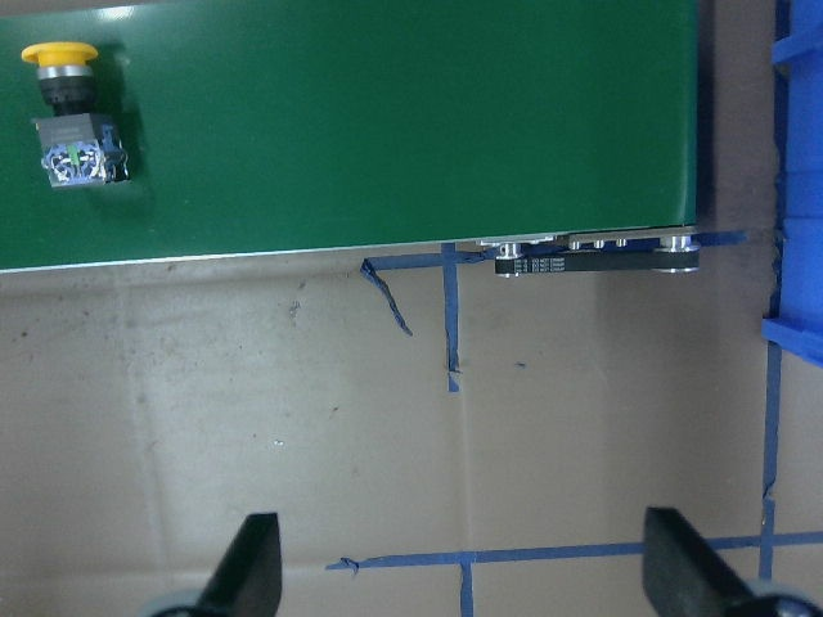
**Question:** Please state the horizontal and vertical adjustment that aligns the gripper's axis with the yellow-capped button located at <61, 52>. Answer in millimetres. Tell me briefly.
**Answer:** Move 215 millimetres to the left and 184 millimetres up.

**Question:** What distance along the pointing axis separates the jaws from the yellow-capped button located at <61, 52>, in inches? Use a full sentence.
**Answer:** Along the tool axis, the yellow-capped button located at <61, 52> sits beyond the tool tip by 7.9 inches.

